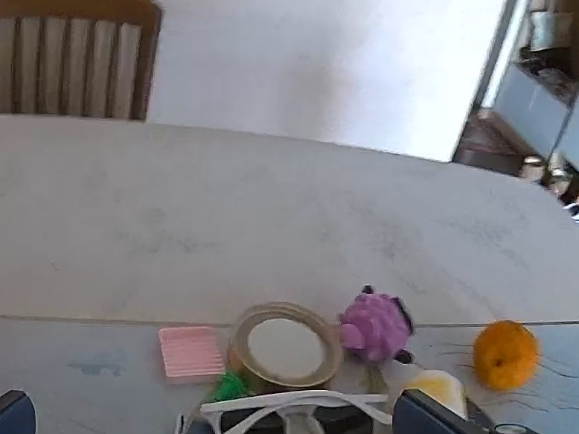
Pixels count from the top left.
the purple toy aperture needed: 0.053 m
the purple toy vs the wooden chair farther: the wooden chair
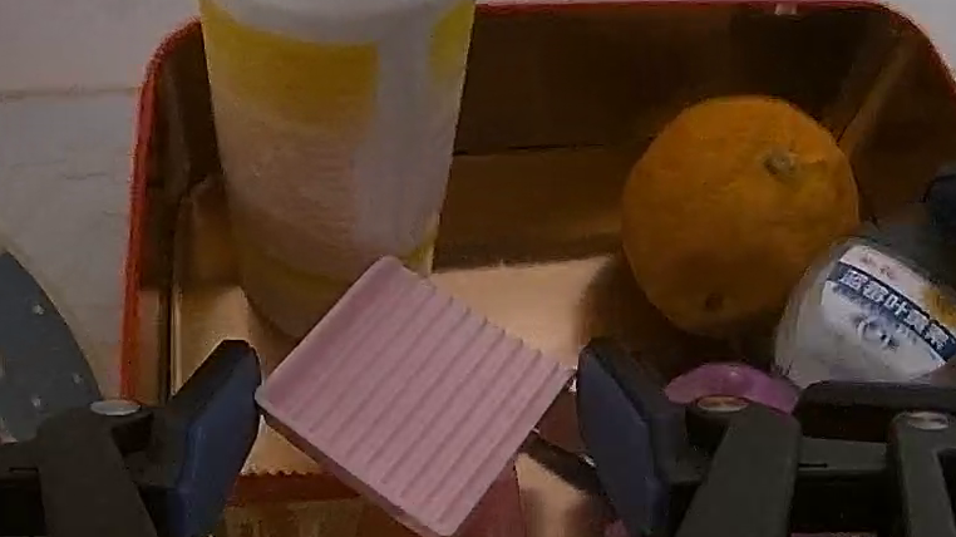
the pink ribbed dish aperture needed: 0.042 m
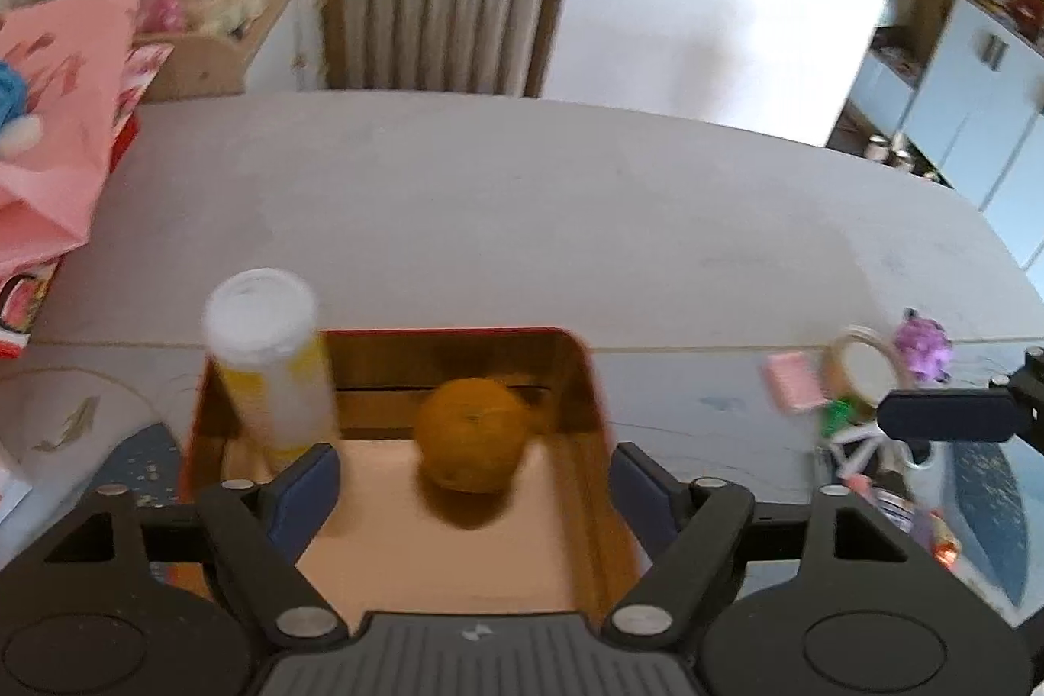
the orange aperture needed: 0.050 m
